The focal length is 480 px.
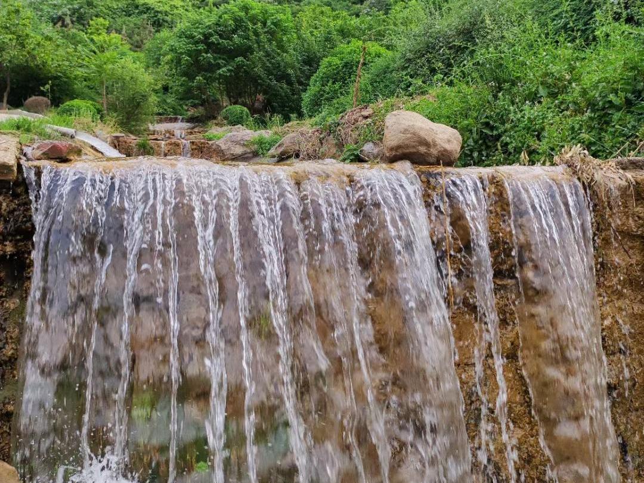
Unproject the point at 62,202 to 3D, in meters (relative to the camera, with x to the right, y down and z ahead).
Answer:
(-1.44, -0.22, 2.65)

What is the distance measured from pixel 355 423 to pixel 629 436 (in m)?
2.08

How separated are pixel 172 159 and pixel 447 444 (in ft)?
7.94

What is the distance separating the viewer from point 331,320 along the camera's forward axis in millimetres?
2807

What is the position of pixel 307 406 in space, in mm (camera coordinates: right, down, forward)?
(-80, 909, 2621)

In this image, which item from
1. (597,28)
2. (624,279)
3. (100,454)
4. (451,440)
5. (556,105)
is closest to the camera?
(100,454)

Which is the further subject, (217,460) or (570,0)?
(570,0)

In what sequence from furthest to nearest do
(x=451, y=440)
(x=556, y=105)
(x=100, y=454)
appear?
(x=556, y=105), (x=451, y=440), (x=100, y=454)

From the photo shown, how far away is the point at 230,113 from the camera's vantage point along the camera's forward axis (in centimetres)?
1377

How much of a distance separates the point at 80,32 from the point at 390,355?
16988 millimetres

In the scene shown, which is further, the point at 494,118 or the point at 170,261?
the point at 494,118

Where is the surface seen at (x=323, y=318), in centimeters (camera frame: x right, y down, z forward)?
(1, 45, 279)

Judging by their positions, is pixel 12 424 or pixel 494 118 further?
pixel 494 118

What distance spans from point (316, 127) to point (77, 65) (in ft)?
25.7

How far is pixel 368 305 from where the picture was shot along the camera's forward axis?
9.70 ft

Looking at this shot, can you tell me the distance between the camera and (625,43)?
482 centimetres

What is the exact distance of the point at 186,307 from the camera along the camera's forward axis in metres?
2.59

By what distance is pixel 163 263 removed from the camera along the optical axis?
2.66 meters

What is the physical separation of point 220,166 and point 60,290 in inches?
45.9

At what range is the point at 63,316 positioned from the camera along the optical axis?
2496mm

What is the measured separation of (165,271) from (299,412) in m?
1.07

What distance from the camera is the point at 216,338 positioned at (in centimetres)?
260

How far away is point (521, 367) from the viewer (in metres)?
3.21
